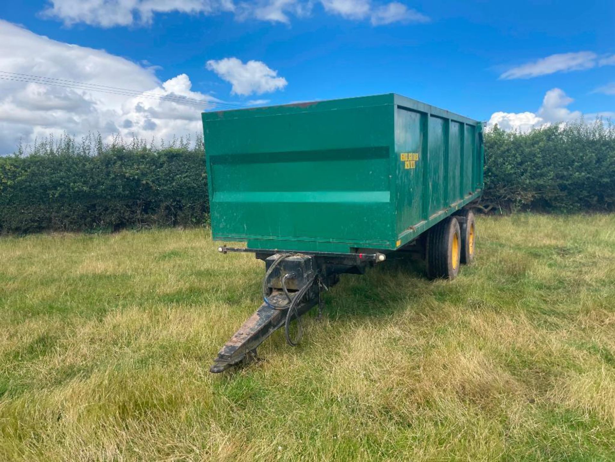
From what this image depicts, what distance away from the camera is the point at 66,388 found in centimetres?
330

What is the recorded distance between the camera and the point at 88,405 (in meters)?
3.00

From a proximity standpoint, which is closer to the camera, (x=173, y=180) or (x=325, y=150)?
(x=325, y=150)

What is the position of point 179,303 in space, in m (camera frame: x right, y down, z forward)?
(-1.47, 0.83, 5.38)

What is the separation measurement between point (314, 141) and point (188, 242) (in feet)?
20.9

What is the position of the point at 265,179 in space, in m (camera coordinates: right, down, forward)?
(-0.39, -0.48, 4.34)

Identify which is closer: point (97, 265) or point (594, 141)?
point (97, 265)

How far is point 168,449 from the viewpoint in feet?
8.71

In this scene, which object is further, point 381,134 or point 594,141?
point 594,141

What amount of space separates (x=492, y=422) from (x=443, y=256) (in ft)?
10.4

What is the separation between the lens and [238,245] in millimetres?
7824

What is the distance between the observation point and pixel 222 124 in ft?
14.3

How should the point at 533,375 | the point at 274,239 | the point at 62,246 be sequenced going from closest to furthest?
the point at 533,375
the point at 274,239
the point at 62,246

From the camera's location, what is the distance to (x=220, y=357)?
339 cm

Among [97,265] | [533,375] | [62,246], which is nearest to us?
[533,375]

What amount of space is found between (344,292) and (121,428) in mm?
3189

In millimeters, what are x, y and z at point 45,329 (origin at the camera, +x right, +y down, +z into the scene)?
(-2537, 955, 4527)

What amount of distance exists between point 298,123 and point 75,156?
29.5 feet

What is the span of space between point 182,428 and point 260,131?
2.53 m

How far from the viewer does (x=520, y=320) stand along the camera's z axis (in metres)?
4.43

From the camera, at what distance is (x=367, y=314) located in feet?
15.9

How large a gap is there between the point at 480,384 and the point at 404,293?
2322 mm

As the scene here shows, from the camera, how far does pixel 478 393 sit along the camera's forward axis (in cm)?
310
